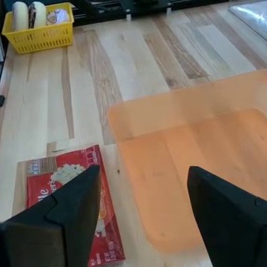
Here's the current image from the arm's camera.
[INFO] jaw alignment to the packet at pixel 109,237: left: 1.0 inches and down: 5.6 inches
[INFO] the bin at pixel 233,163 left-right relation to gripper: right
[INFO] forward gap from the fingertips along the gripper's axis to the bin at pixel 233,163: 7.8 inches
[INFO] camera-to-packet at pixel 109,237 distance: 10.3 inches
